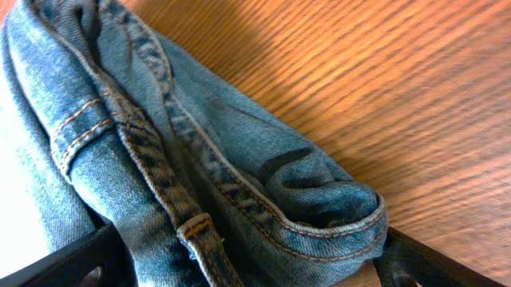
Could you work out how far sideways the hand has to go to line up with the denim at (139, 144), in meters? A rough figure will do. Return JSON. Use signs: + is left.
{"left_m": 0.04}

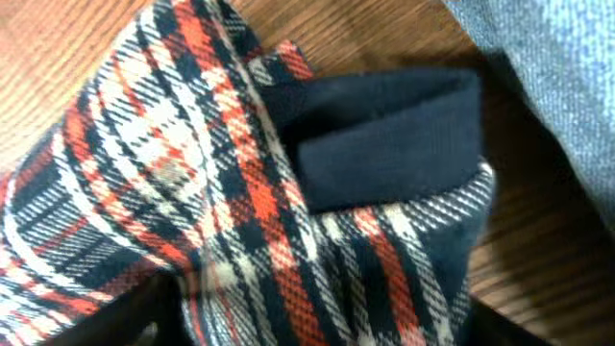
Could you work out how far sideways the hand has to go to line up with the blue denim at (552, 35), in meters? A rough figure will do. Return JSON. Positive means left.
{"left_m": -0.04}

